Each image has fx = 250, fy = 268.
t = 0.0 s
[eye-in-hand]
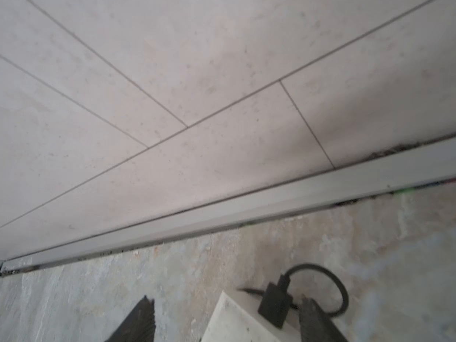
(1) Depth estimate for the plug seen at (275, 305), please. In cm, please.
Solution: 13.4 cm
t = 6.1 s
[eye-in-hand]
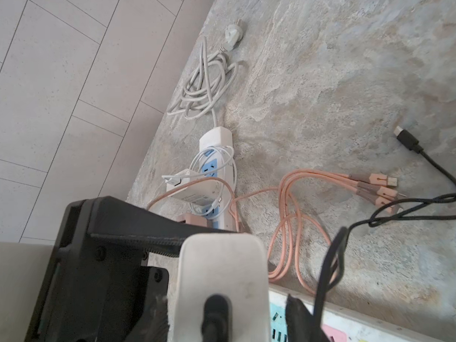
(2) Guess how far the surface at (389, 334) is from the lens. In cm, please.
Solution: 17.7 cm
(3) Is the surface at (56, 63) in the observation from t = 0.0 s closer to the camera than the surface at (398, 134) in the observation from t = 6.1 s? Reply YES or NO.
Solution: YES
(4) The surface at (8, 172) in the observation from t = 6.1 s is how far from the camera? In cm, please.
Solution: 53.2 cm
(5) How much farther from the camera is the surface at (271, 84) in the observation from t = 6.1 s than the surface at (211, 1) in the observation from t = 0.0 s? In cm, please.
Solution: 28.4 cm
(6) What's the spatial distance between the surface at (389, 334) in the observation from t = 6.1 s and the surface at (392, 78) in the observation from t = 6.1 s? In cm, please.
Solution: 21.9 cm
